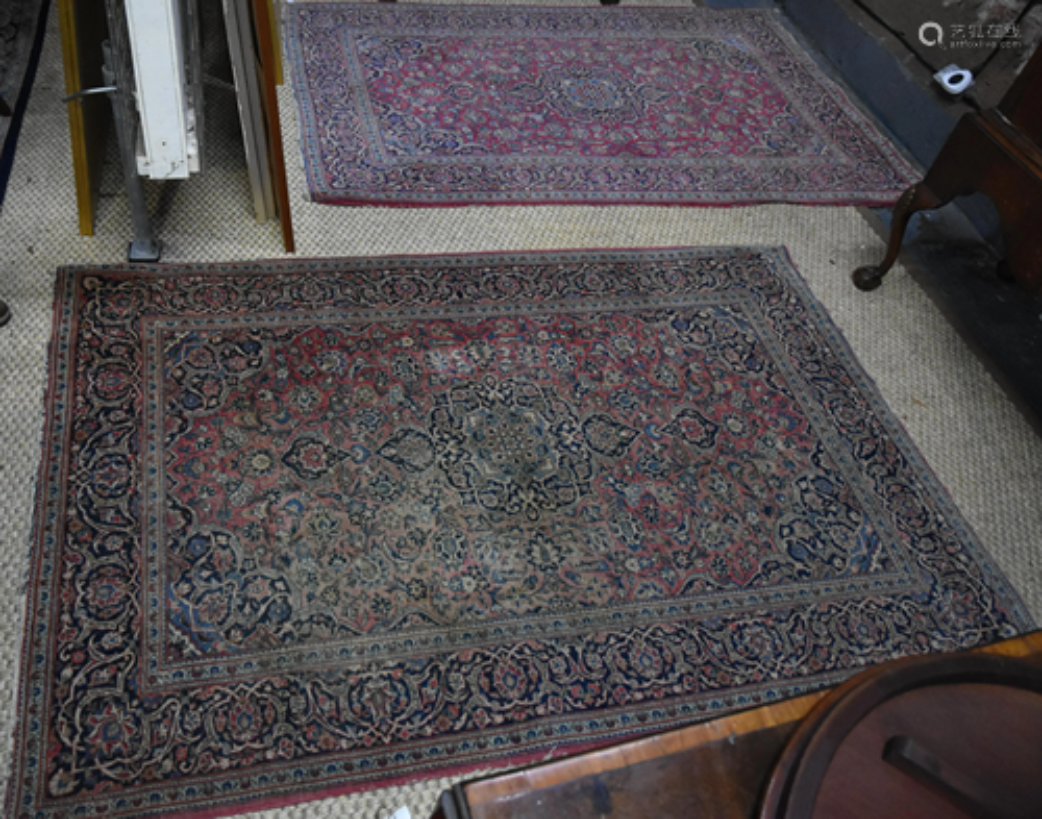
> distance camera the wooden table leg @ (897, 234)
8.2 ft.
